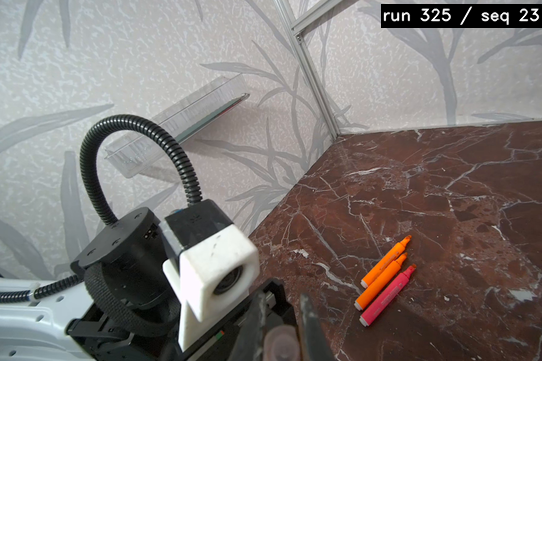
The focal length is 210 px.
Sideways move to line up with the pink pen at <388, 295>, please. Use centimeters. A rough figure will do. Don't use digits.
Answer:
Right seventeen centimetres
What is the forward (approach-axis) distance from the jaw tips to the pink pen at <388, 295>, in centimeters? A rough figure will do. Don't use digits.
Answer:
Fifteen centimetres
